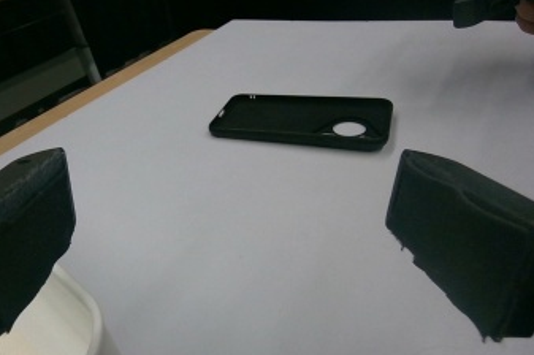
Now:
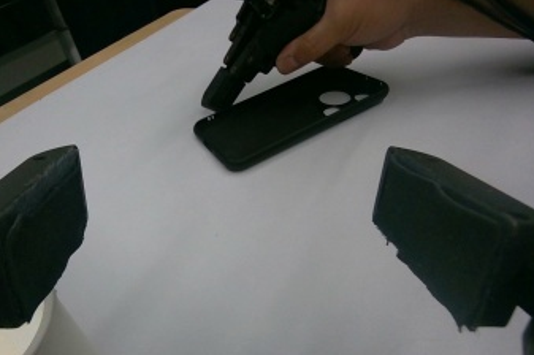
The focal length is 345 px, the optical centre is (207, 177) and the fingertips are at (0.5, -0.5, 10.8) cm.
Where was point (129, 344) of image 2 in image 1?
[149, 350]
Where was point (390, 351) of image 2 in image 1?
out of view
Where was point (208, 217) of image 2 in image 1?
[223, 223]
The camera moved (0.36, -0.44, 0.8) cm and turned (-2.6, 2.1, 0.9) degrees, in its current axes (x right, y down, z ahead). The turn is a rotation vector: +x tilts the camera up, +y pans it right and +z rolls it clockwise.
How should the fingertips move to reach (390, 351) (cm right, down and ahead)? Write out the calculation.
In image 1: out of view, so can't triangulate
Estimated depth ≈ 15.8 cm
Right of the camera = (x - centre x) · depth / focal length = (390 - 207) · 15.8 / 345 = 8.4 cm
Down from the camera = (y - centre y) · depth / focal length = (351 - 177) · 15.8 / 345 = 8.0 cm
From the fingertips = (right, down, depth) - fingertips = (8.4, 8.0, 15.8) - (0.5, -0.5, 10.8) = (7.9, 8.5, 5.0) cm
Between the fingers? no
